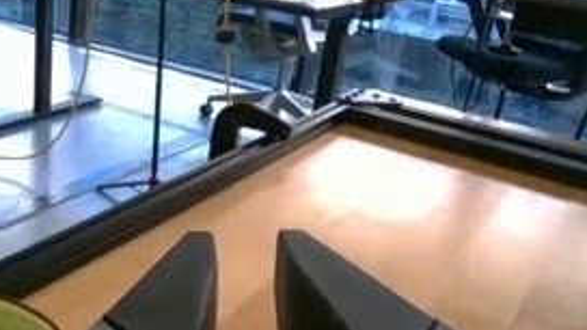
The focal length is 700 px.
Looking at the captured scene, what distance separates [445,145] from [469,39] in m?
2.188

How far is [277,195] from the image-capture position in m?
0.614

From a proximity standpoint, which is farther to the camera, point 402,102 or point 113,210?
point 402,102

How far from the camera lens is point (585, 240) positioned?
2.081 ft

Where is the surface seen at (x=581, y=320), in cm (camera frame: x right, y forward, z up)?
(18.9, 51.5, -10.4)

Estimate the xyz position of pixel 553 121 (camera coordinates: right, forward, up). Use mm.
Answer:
(919, 2736, 160)

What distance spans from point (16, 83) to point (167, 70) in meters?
0.712

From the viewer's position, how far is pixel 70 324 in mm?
379

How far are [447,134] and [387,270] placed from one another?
313 mm

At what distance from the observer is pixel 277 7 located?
73.54 inches

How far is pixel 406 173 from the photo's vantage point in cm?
71.0

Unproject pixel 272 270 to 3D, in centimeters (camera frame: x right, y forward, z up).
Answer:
(-1.6, 49.1, -7.3)

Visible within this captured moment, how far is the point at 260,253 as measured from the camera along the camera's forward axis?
0.507 metres

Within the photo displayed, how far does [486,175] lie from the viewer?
2.427 feet

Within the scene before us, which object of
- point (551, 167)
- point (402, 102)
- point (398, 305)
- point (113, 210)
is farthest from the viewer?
point (402, 102)

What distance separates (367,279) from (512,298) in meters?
0.462

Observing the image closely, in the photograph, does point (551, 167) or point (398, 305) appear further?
point (551, 167)

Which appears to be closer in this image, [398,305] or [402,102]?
[398,305]

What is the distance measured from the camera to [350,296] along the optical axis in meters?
0.083

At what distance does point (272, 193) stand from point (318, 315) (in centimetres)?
53.3

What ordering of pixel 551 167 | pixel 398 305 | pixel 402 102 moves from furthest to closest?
pixel 402 102 > pixel 551 167 > pixel 398 305

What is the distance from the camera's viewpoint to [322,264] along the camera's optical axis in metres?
0.093

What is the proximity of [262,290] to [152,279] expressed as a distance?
385 mm
